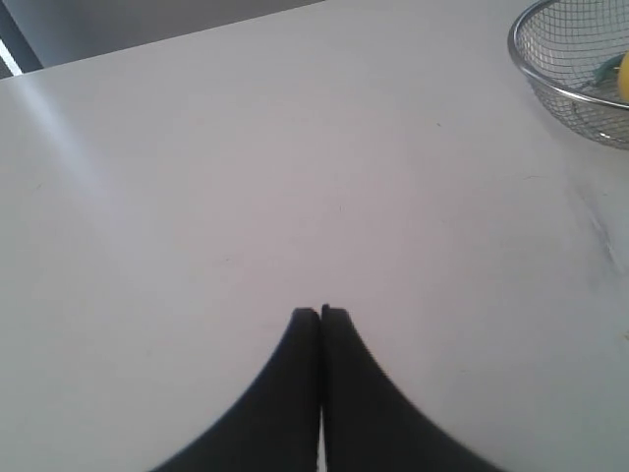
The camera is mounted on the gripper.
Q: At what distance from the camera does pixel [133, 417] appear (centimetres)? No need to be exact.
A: around 26 centimetres
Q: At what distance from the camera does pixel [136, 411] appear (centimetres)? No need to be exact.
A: around 26 centimetres
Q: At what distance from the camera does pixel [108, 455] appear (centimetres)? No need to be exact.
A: around 24 centimetres
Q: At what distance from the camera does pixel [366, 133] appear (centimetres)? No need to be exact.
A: around 41 centimetres
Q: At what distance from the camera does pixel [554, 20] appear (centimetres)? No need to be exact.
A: around 38 centimetres
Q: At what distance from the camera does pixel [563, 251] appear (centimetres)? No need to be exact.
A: around 28 centimetres
